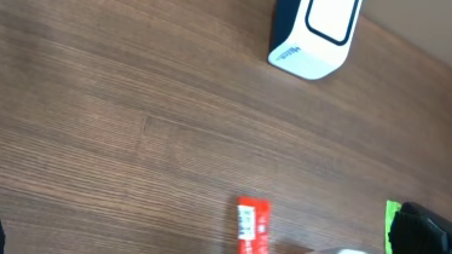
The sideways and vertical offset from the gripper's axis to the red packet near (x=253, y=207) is 6 centimetres to the right and 23 centimetres down.
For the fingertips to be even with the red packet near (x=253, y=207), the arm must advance 25 centimetres.
